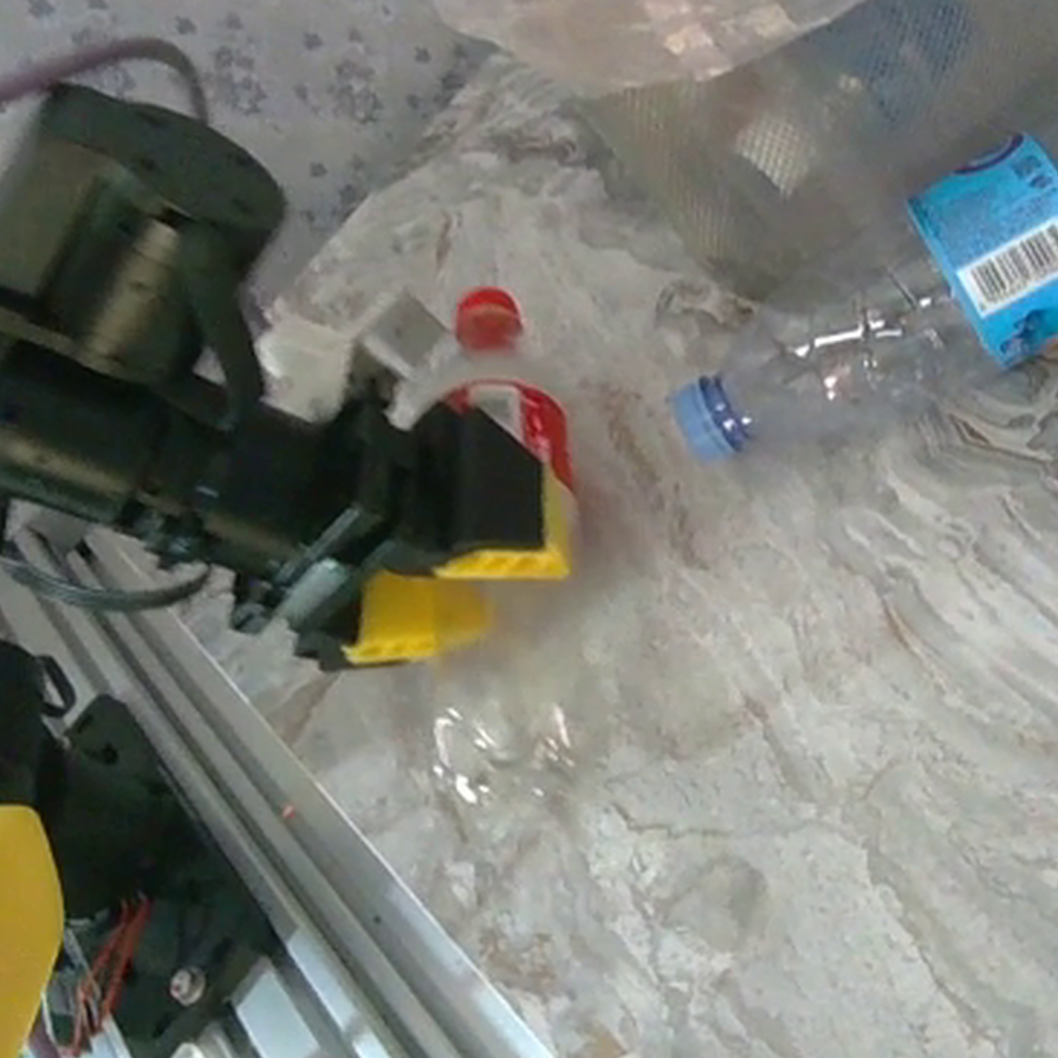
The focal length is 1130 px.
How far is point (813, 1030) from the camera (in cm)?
32.9
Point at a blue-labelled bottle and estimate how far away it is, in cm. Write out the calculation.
Pixel: (1004, 264)
Edge pixels: (897, 226), (979, 382)
Size in pixels = √((979 - 897)² + (382 - 226)²) = 176 px
Real size ≈ 6.4 cm
Depth = focal length · real size / size in pixels = 1130 · 6.4 / 176 = 41.1 cm
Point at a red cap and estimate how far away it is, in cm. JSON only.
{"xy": [489, 325], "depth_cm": 52.7}
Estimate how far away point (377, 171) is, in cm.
83.0
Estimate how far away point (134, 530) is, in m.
0.342
